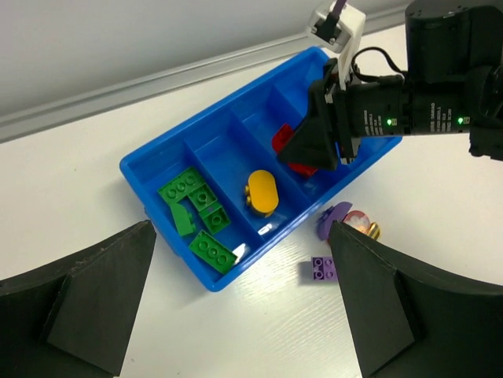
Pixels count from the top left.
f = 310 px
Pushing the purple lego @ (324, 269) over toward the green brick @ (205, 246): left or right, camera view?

Left

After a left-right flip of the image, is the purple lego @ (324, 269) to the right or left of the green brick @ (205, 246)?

Left

